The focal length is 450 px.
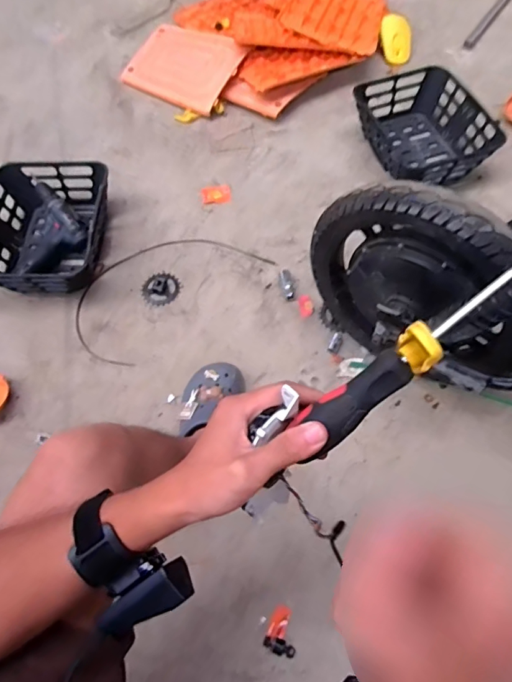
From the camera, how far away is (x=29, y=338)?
0.953m

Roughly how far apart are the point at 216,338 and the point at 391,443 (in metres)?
0.399

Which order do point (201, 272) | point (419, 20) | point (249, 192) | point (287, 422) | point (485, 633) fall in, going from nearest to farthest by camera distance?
point (287, 422) < point (485, 633) < point (201, 272) < point (249, 192) < point (419, 20)

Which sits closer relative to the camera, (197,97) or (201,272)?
(201,272)

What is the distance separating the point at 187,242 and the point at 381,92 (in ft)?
2.069

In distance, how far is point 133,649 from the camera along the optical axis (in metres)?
0.696

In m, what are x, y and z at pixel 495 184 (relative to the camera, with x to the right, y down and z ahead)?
(0.595, -0.390, 1.130)

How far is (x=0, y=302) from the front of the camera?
992 mm

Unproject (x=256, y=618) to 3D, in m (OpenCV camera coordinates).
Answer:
(0.001, 0.439, 0.719)

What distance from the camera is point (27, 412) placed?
34.63 inches

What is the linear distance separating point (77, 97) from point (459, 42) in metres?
1.136

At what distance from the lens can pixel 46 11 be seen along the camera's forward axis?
146.8 centimetres

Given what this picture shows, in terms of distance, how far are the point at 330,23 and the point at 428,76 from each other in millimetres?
322

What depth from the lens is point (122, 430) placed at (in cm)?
46.8

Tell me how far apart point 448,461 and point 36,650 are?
2.255ft

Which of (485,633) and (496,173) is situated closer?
(485,633)

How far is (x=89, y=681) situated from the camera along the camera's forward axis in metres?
0.358

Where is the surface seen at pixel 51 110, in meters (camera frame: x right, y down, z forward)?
(-0.568, -0.641, 1.262)

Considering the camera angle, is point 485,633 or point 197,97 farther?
point 197,97

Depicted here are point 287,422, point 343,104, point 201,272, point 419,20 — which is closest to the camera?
point 287,422

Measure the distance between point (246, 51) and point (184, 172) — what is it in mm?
406

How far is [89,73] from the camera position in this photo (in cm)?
133.5

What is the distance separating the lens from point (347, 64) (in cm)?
125.0
